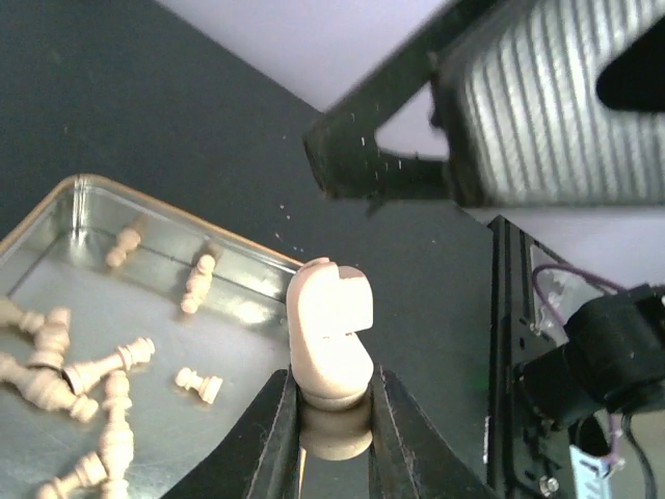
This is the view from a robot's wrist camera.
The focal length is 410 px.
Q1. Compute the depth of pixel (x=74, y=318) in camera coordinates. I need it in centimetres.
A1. 24.9 cm

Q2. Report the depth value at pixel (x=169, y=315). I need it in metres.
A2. 0.280 m

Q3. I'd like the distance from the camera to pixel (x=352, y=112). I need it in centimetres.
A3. 8.2 cm

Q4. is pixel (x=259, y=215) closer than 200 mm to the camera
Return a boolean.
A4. false

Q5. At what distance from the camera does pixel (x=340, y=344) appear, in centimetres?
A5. 7.5 cm

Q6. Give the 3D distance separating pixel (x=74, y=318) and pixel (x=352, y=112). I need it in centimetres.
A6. 24.4 cm

